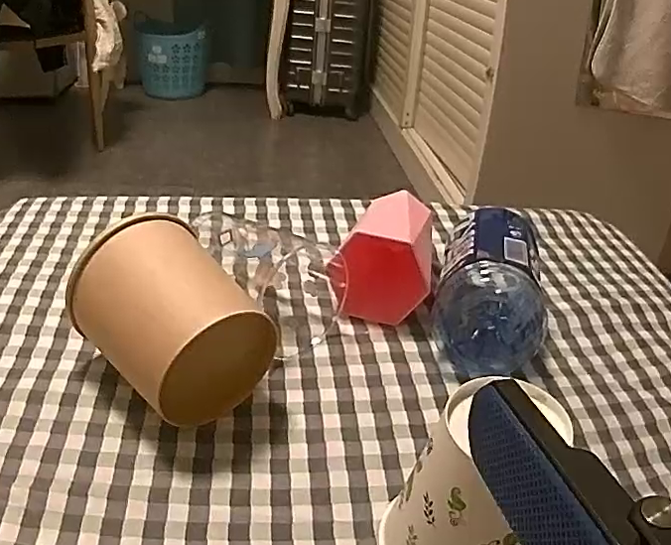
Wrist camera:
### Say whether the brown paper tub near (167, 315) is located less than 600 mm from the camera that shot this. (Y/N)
Y

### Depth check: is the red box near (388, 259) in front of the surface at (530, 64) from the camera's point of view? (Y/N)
Y

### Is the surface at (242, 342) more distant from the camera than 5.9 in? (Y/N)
Y

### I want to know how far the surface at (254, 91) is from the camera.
259.4 cm

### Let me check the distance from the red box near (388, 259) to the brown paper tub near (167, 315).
15.8 cm

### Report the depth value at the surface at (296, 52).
224.9 cm

